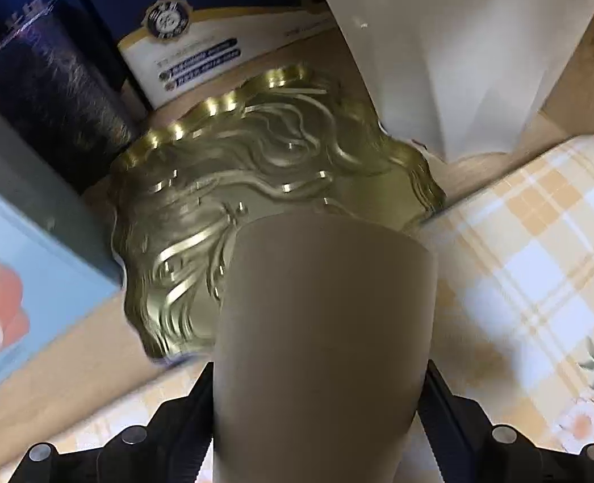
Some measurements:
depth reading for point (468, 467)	6 centimeters
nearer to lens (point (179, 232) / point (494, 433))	point (494, 433)
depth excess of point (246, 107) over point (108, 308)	7 centimeters
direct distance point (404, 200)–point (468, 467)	16 centimeters
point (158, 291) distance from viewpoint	20 centimeters
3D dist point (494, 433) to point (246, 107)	28 centimeters
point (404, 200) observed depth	20 centimeters
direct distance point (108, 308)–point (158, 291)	4 centimeters
